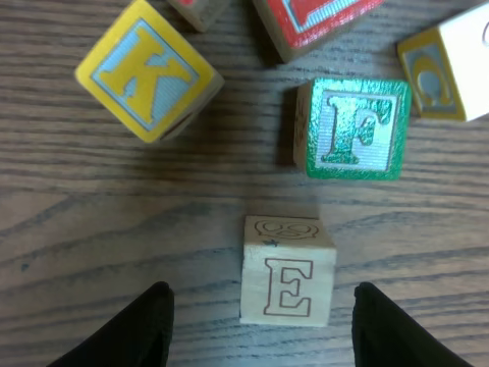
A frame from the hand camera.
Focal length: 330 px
| the yellow-topped cube at (x=146, y=74) depth value (cm) | 9.3 |
| the green-print cube at (x=351, y=110) vert. offset from the gripper axis, wrist cam (cm; positive means down) | -4.9 |
| the green-print cube at (x=351, y=110) camera distance (cm) | 9.5 |
| wrist-cam vertical offset from the gripper's centerline to the yellow-topped cube at (x=146, y=74) (cm; count down as positive) | -5.9 |
